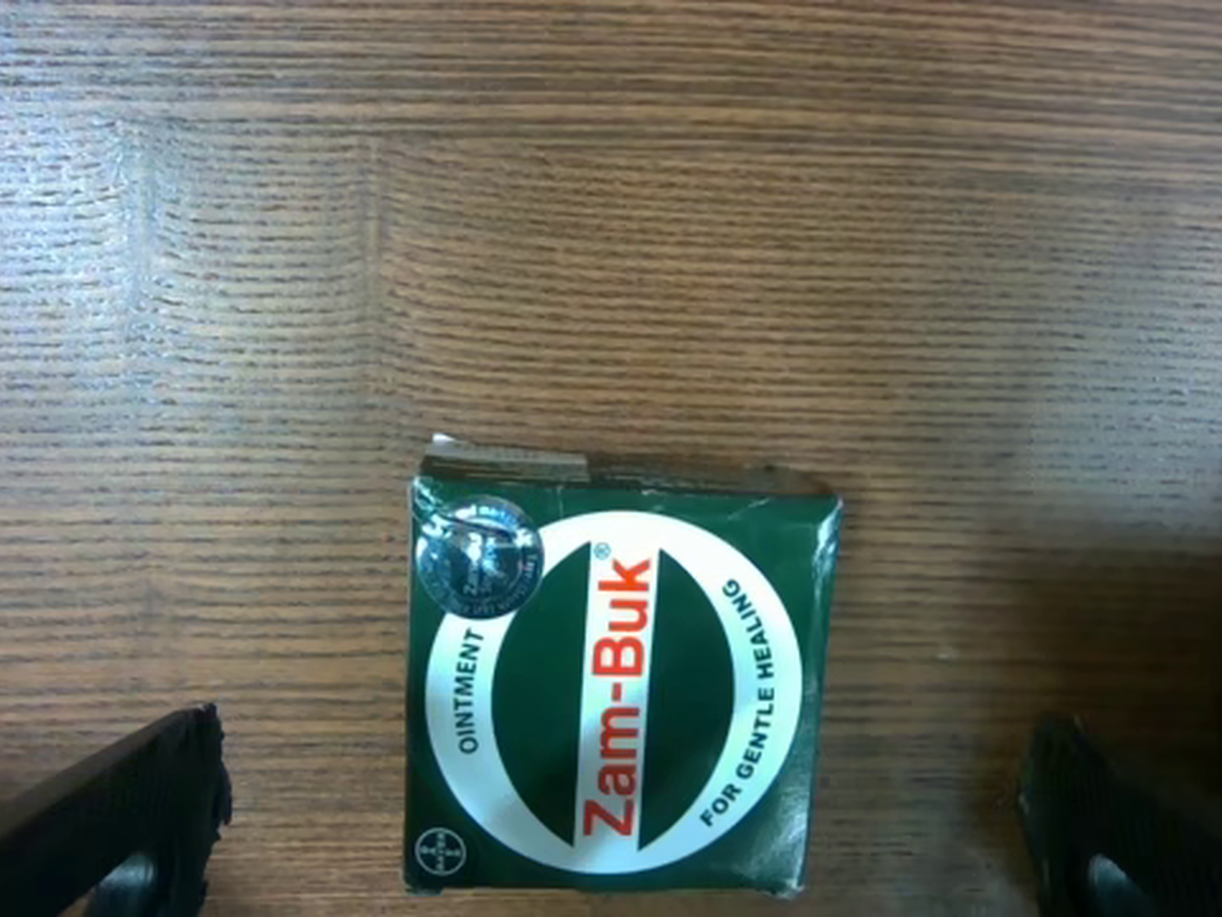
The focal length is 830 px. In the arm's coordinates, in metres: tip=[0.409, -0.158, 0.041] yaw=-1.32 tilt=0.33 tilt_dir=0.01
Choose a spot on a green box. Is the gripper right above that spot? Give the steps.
Green box: pixel (622, 584)
Going straight down, the gripper lands at: (606, 662)
Error right in the picture ≈ 0.003 m
Error up in the picture ≈ 0.012 m
Picture right, in the arm's axes = (cos(yaw), sin(yaw)) = (cos(-1.32), sin(-1.32)) = (0.248, -0.969)
Picture up, in the arm's axes = (-sin(yaw), cos(yaw)) = (0.969, 0.248)
Move = error right × picture right + error up × picture up = 0.003 × (0.248, -0.969) + 0.012 × (0.969, 0.248) = (0.012, 0.000) m
New position = tip + move = (0.409, -0.158) + (0.012, 0.000) = (0.421, -0.158) m
Distance to move = √(0.012² + 0.000²) = 0.012 m
Lined up (within 0.02 m)? 0.012 < 0.02, so yes
